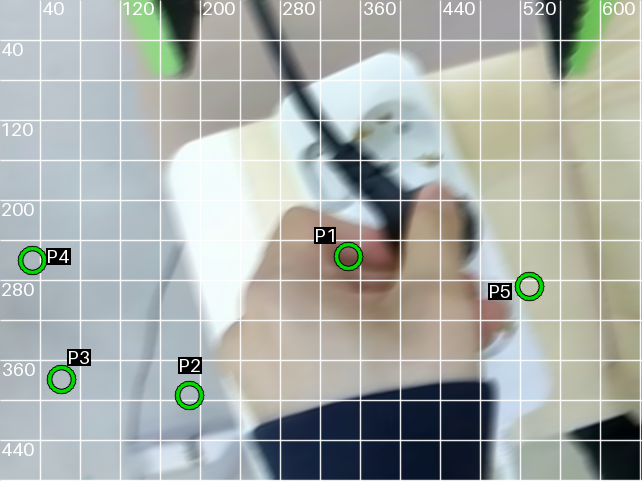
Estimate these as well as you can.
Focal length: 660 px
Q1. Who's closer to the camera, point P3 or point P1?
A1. point P1

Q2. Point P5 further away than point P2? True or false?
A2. false

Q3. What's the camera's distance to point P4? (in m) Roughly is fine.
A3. 1.4

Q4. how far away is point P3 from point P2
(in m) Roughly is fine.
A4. 0.3

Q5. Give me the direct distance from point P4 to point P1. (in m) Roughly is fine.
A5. 1.3

